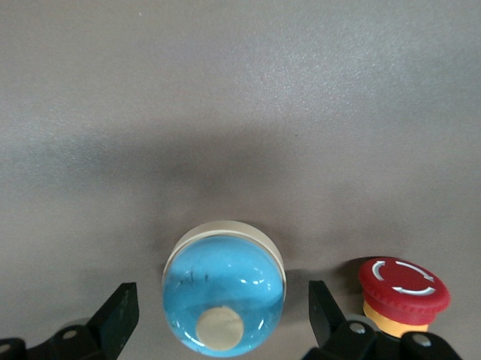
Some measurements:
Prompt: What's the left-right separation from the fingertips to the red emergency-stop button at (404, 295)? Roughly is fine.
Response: right: 8cm

